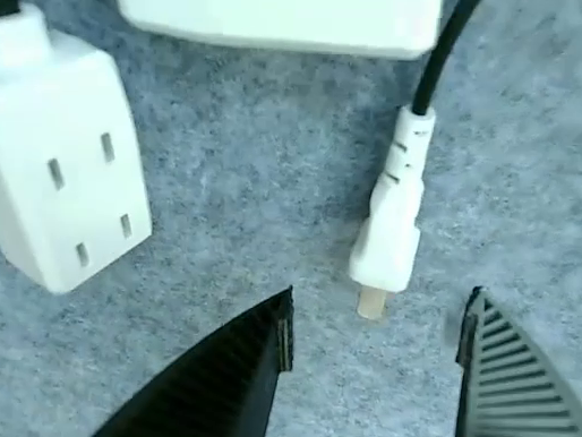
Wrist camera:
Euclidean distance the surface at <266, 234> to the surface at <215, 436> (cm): 6
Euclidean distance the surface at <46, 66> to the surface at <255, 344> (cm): 7
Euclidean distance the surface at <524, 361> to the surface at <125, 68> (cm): 10
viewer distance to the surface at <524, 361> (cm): 10
